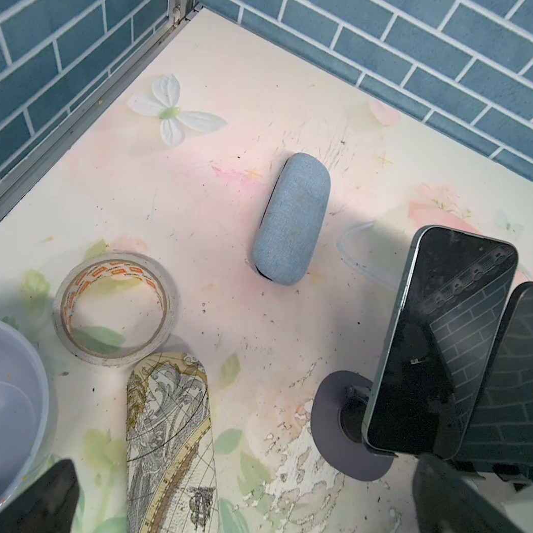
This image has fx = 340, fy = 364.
Swiping the tape roll toward the gripper: right or left, from the camera's view?
Options: left | right
right
If the tape roll were shoved sideways into the dark phone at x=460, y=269, which side of the tape roll would take the hit, right or left, as the camera sees it?
Options: right | left
right
Swiping the dark phone away from the gripper: right or left, from the camera's view?
Options: right | left
right
